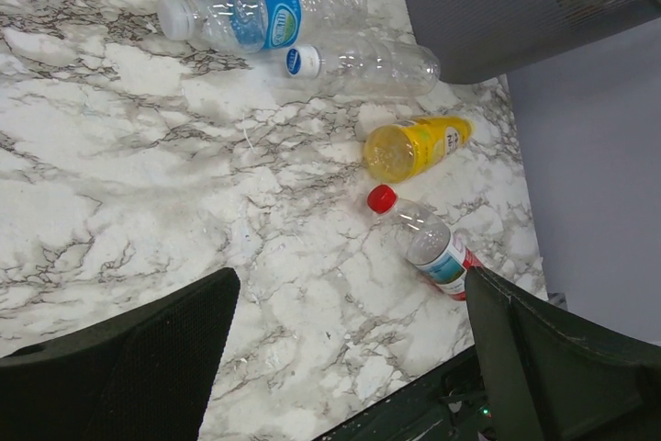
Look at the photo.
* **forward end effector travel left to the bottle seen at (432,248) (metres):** 0.200
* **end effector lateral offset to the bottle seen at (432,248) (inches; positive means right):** +3.3
